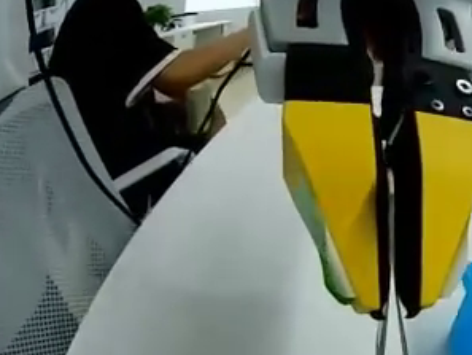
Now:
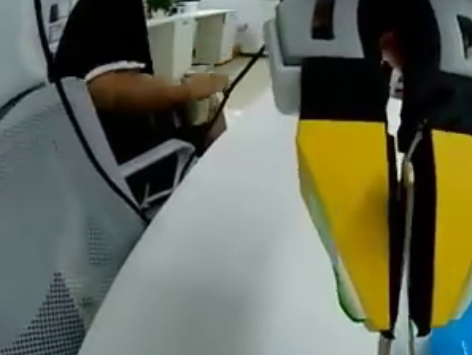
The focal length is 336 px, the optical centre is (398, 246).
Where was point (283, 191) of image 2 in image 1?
[285, 182]
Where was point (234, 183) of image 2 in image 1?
[232, 178]
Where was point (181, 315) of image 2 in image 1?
[173, 318]
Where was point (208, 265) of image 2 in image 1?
[204, 262]
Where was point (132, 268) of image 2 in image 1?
[123, 270]
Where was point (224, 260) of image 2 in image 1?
[221, 256]
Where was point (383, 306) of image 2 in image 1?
moved
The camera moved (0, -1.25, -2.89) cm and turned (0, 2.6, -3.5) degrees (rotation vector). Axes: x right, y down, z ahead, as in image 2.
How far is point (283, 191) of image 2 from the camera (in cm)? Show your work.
In image 1: (285, 182)
Lens distortion: too large to triangulate
Depth ~ 33.8 cm
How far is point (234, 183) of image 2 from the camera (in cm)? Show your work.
In image 1: (232, 178)
Lens distortion: too large to triangulate
Depth ~ 32.7 cm
